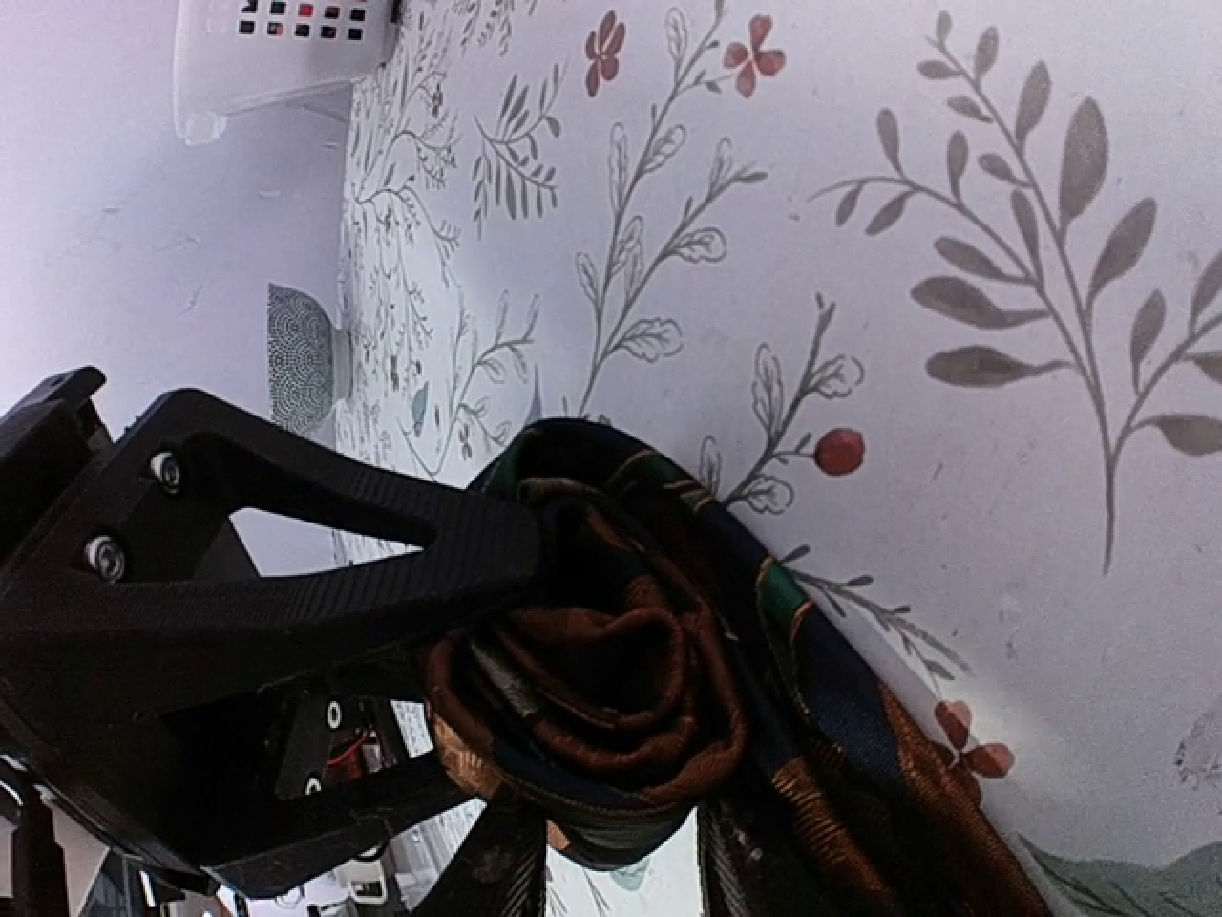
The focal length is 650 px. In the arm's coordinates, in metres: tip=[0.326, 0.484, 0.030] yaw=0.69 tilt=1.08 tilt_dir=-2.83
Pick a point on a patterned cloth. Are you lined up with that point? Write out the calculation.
Patterned cloth: pixel (673, 679)
Going straight down, the gripper lands at: (709, 754)
Gap right in the image ≈ 0.011 m, ignoring height (the point only appears left of the landing spot because of the viewpoint)
Gap up in the image ≈ 0.025 m
Image right, in the arm's axes = (cos(yaw), sin(yaw)) = (cos(0.69), sin(0.69)) = (0.771, 0.637)
Image up, in the arm's axes = (-sin(yaw), cos(yaw)) = (-0.637, 0.771)
Move = gap right × image right + gap up × image up = 0.011 × (0.771, 0.637) + 0.025 × (-0.637, 0.771) = (-0.007, 0.026) m
Target = tip + move = (0.326, 0.484) + (-0.007, 0.026) = (0.319, 0.510) m
Length of the move = √((-0.007)² + 0.026²) = 0.027 m
Lined up (within 0.02 m)? 0.027 ≥ 0.02, so no
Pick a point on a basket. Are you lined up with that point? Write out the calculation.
Basket: pixel (243, 52)
Going straight down, the gripper lands at: (709, 754)
Gap right in the image ≈ -0.220 m
Gap up in the image ≈ 0.225 m
Image right, in the arm's axes = (cos(yaw), sin(yaw)) = (cos(0.69), sin(0.69)) = (0.771, 0.637)
Image up, in the arm's axes = (-sin(yaw), cos(yaw)) = (-0.637, 0.771)
Move = gap right × image right + gap up × image up = -0.220 × (0.771, 0.637) + 0.225 × (-0.637, 0.771) = (-0.313, 0.033) m
Target = tip + move = (0.326, 0.484) + (-0.313, 0.033) = (0.013, 0.517) m
Length of the move = √((-0.313)² + 0.033²) = 0.315 m
Lined up (within 0.02 m)? 0.315 ≥ 0.02, so no
